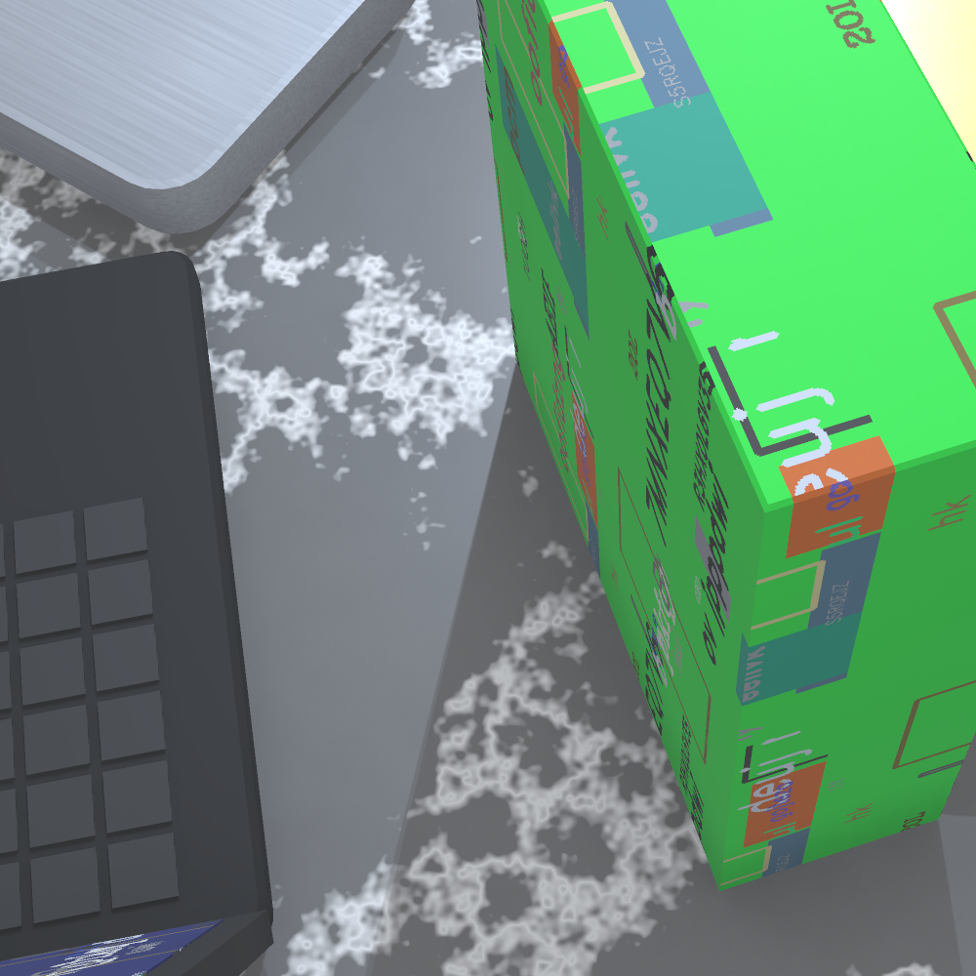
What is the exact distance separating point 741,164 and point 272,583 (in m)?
0.23

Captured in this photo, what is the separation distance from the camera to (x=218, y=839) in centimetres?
44.9

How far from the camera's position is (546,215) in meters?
0.40

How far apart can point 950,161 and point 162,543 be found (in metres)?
0.26

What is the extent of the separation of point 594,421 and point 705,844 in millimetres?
109

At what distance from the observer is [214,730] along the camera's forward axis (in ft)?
1.52

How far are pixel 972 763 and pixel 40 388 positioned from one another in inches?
10.61

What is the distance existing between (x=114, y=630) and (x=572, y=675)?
0.389 feet

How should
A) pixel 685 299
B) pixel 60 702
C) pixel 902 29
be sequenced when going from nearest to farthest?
pixel 685 299
pixel 902 29
pixel 60 702

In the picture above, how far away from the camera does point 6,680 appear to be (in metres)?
0.47

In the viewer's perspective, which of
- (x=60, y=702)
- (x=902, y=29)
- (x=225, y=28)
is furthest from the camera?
(x=225, y=28)

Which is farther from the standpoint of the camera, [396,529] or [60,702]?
[396,529]

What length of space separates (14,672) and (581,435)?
15.9 cm

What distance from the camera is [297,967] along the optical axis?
0.44 metres

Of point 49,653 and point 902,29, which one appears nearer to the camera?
point 902,29

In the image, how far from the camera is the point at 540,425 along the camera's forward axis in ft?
1.68

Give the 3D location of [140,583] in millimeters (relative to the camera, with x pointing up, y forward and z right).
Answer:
(-25, 484, -91)

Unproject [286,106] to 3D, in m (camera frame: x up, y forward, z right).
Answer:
(0.115, 0.558, -0.061)

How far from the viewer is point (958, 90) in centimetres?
42.0

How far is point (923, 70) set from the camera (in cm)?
42.3

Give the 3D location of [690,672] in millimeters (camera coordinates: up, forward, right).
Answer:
(-39, 390, 43)

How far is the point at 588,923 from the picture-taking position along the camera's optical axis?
44.4 cm

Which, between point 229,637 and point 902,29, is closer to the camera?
point 902,29
